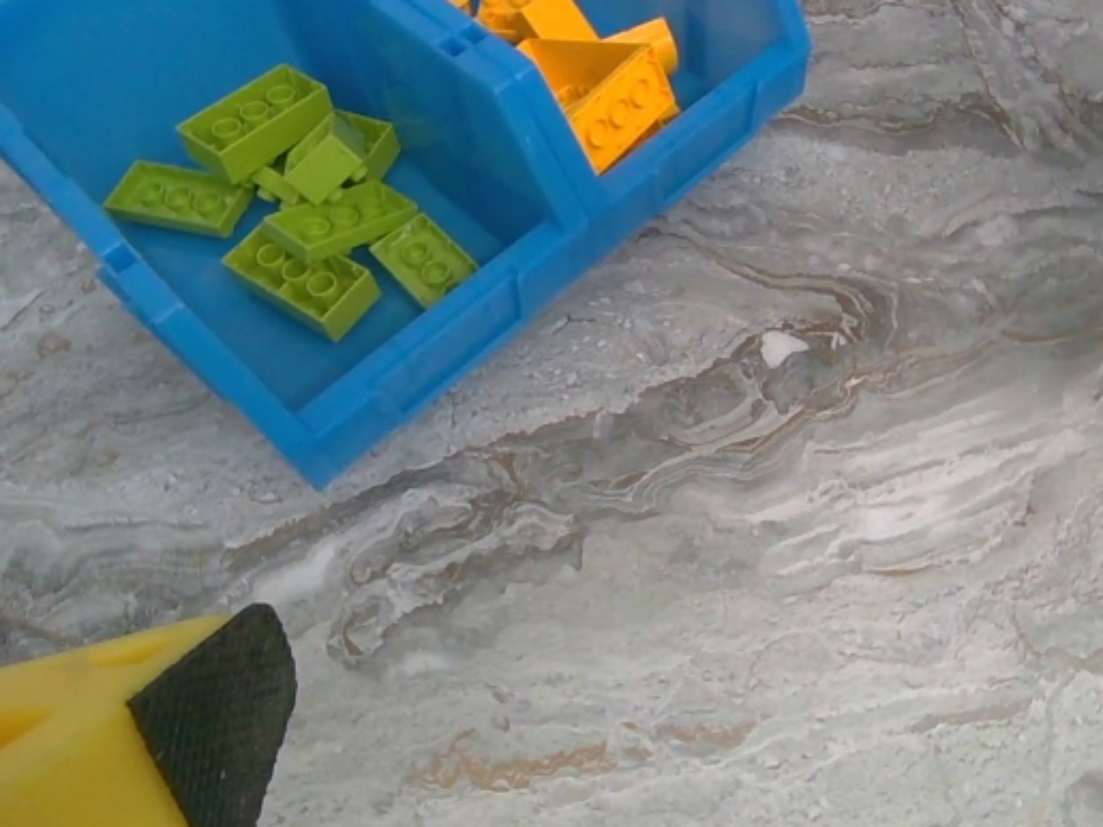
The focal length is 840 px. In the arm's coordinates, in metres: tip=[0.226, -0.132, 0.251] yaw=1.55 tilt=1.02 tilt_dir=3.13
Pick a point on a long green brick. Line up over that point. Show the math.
Long green brick: at (251, 127)
Going straight down, the gripper lands at: (697, 816)
Gap right in the picture ≈ -0.211 m
Gap up in the picture ≈ 0.282 m
Picture right, in the arm's axes = (cos(yaw), sin(yaw)) = (cos(1.55), sin(1.55)) = (0.021, 1.000)
Picture up, in the arm's axes = (-sin(yaw), cos(yaw)) = (-1.000, 0.021)
Move = gap right × picture right + gap up × picture up = -0.211 × (0.021, 1.000) + 0.282 × (-1.000, 0.021) = (-0.286, -0.205) m
Target = tip + move = (0.226, -0.132) + (-0.286, -0.205) = (-0.060, -0.337) m
Distance to move = √((-0.286)² + (-0.205)²) = 0.352 m
Lined up before the move (within 0.02 m)? 0.352 ≥ 0.02, so no
